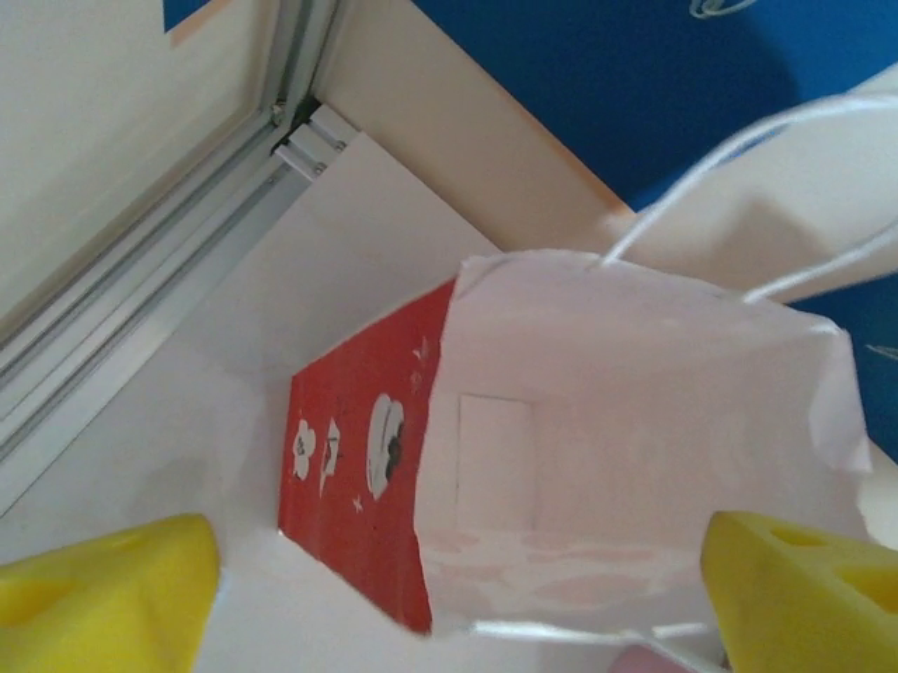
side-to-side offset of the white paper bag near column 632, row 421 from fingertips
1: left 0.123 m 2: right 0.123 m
2
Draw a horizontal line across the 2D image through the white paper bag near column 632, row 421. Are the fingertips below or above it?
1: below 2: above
1
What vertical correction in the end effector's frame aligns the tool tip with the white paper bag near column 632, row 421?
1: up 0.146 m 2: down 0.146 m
2
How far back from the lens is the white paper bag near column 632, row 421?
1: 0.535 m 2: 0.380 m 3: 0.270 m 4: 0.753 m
2
